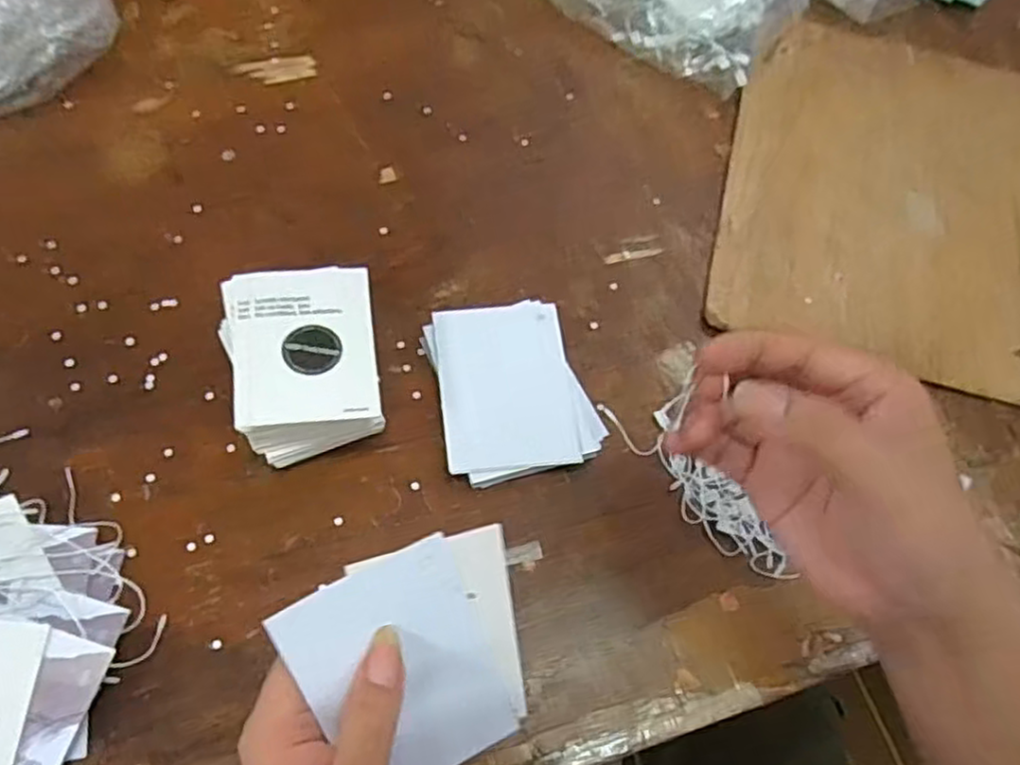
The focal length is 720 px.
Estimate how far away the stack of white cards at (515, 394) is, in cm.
40.2
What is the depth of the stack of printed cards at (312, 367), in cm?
38.1
